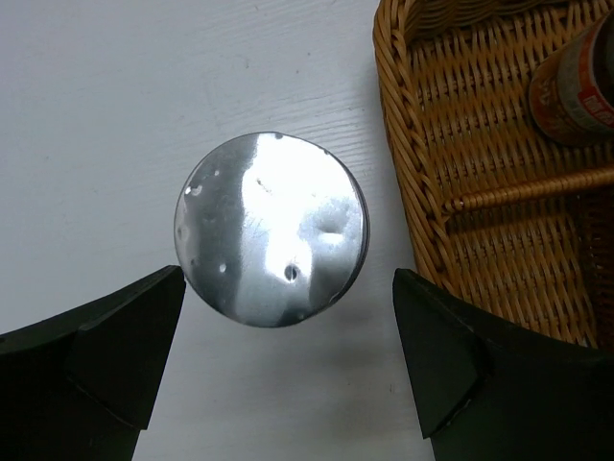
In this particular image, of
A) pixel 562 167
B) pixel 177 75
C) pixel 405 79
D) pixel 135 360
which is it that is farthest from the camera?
pixel 177 75

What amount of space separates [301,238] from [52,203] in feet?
0.839

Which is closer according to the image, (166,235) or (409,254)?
(409,254)

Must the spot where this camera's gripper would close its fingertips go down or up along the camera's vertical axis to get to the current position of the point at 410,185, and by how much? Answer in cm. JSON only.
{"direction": "up", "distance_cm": 4.1}

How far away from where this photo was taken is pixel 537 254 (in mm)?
233

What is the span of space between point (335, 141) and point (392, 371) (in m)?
0.157

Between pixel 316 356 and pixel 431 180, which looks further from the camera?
pixel 316 356

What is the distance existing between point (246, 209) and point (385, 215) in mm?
161

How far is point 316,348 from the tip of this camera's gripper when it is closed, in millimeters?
123

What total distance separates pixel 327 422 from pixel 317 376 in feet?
0.106

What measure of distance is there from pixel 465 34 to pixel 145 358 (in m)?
0.253

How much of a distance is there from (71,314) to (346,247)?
73 mm

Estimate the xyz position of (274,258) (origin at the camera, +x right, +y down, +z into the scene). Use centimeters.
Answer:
(-0.7, 0.7, 10.4)

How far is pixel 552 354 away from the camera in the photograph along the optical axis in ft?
0.211

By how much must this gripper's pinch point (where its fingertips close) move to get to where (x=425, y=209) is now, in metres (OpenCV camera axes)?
(0.068, -0.029, 0.040)

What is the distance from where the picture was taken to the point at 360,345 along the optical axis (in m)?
0.251

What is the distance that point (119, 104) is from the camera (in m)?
0.270

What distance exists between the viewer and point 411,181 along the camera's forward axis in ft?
0.616

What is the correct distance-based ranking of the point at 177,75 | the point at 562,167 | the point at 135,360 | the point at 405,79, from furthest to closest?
the point at 177,75
the point at 562,167
the point at 405,79
the point at 135,360

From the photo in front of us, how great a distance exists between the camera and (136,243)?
270mm

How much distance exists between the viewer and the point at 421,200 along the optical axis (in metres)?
0.188

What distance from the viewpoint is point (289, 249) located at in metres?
0.103

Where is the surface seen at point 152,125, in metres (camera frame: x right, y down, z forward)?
(-0.105, -0.077, 0.267)

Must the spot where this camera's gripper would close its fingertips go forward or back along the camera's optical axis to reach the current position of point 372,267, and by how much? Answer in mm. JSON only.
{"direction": "forward", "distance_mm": 100}

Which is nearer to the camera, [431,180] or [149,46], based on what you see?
[431,180]

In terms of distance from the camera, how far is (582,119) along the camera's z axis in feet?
0.622

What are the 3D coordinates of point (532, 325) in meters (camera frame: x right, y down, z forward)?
(0.146, 0.057, 0.233)
